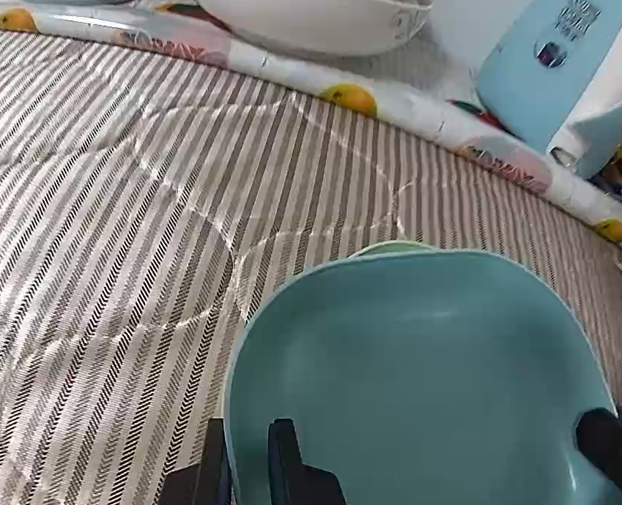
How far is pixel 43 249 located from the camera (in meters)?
0.18

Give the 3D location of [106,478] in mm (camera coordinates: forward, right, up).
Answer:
(135, -73, -81)

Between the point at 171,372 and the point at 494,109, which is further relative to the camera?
the point at 494,109

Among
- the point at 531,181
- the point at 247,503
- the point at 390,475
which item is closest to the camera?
the point at 247,503

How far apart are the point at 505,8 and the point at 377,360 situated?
16.42 inches

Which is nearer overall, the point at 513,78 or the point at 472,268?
the point at 472,268

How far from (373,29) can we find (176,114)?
134 millimetres

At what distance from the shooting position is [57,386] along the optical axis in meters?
0.15

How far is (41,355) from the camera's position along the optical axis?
0.15 metres

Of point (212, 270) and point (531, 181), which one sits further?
point (531, 181)

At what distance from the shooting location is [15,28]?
0.25 m

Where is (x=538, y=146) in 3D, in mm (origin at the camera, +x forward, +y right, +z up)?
(335, 191, 93)

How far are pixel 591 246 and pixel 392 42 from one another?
22.6 centimetres

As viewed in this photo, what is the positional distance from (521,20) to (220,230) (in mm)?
322

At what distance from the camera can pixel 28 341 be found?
0.499 feet

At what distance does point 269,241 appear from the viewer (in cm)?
21.7

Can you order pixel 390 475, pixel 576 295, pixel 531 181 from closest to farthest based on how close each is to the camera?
1. pixel 390 475
2. pixel 576 295
3. pixel 531 181

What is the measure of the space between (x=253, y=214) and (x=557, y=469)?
182 millimetres

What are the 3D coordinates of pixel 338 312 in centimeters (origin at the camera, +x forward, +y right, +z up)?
(15.6, 1.0, -2.1)

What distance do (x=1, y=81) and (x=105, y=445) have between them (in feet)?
0.78

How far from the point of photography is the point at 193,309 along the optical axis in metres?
0.18

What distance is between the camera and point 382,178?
27.1cm

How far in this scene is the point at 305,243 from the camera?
22.2 centimetres
